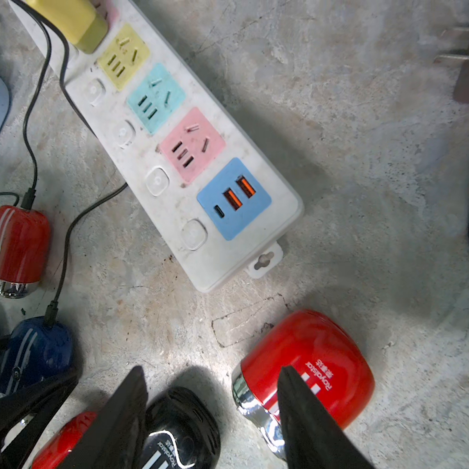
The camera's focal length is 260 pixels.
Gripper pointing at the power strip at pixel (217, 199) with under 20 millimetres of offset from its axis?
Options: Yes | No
No
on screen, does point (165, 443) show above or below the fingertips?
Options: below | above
below
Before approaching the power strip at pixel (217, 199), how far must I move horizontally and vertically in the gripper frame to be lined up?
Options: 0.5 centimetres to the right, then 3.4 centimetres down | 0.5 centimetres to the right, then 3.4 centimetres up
0.5 centimetres to the right, then 3.4 centimetres up
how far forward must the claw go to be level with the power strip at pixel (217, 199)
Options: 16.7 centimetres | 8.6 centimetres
8.6 centimetres
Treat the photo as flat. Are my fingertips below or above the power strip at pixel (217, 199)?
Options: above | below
below
